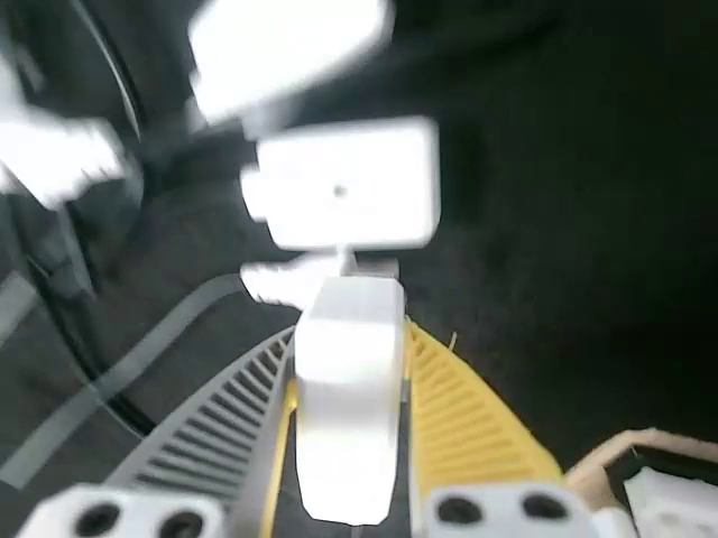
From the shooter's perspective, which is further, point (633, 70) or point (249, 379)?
point (633, 70)

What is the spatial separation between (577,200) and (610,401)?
0.07 metres

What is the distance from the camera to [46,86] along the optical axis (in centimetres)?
17.5

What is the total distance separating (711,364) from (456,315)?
3.08 inches

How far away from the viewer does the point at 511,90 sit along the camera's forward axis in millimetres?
148

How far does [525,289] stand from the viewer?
16.2cm

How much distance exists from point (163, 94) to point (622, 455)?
0.630 feet

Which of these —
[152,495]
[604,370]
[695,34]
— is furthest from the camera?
[604,370]

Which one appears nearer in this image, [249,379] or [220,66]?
[249,379]

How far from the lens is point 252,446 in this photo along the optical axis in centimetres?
8.9

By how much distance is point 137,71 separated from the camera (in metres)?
0.17

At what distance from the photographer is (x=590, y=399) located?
0.17 meters

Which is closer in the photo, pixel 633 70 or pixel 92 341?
pixel 633 70

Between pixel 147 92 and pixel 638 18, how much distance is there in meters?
0.15

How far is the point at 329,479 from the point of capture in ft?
0.41

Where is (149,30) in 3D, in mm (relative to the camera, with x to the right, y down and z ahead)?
(-63, -74, 163)

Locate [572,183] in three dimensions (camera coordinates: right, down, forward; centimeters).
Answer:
(6.7, -2.4, 15.1)

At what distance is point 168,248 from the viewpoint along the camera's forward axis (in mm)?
183

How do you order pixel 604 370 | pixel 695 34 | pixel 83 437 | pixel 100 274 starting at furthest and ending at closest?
1. pixel 83 437
2. pixel 100 274
3. pixel 604 370
4. pixel 695 34

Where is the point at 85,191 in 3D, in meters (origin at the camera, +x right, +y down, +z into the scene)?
(-0.093, -0.026, 0.183)

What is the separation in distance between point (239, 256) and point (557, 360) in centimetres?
11.2

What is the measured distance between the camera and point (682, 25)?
136mm
